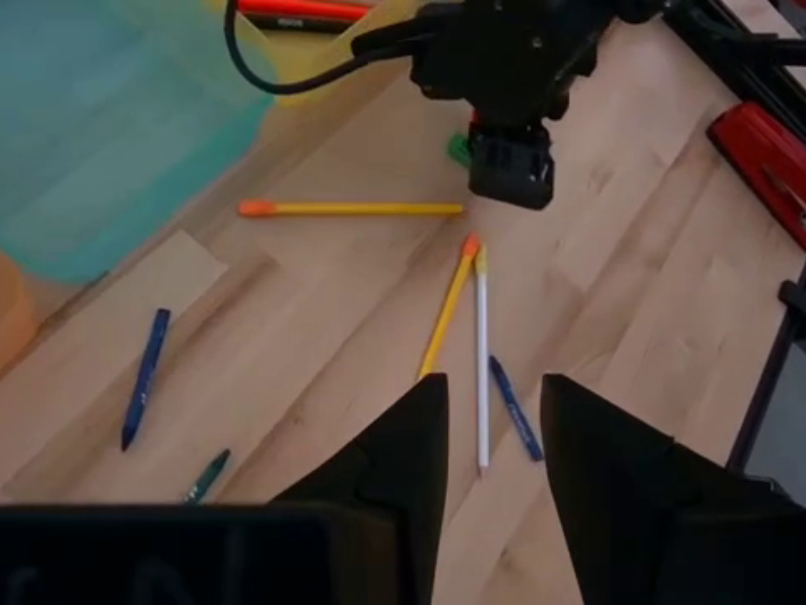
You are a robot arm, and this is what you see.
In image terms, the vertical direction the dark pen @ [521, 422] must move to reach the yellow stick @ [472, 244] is up.
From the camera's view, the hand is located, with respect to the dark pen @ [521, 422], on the left.
